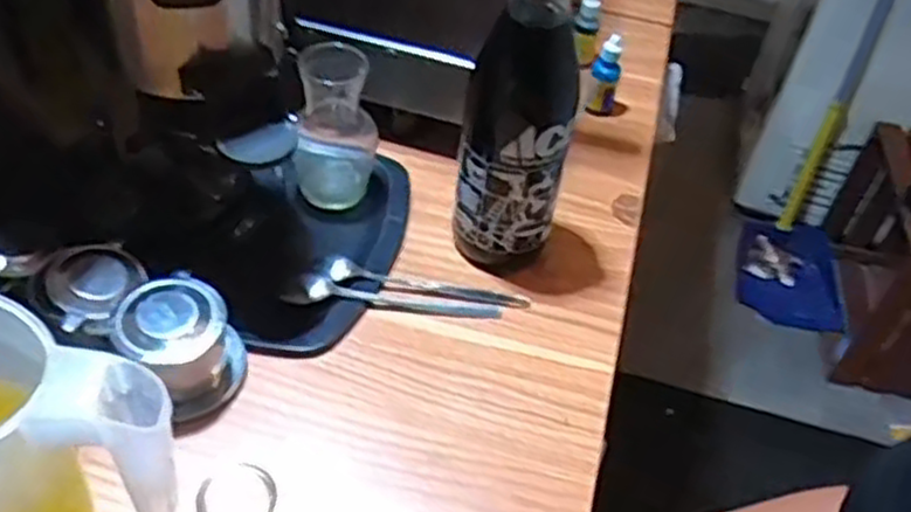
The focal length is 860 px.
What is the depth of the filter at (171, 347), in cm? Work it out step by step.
Edges: (136, 288), (229, 403)
True span across the line of sight ≈ 10.3 cm
Span in pixels = sqrt((229 - 136)^2 + (403 - 288)^2) = 148 px
Distance from the camera = focal length * true span / span in pixels = 860 * 10.3 / 148 = 59.9 cm
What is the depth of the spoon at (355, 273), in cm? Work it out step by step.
Edges: (325, 264), (525, 308)
True span across the line of sight ≈ 16.6 cm
Span in pixels = sqrt((525 - 325)^2 + (308 - 264)^2) = 205 px
Distance from the camera = focal length * true span / span in pixels = 860 * 16.6 / 205 = 69.6 cm
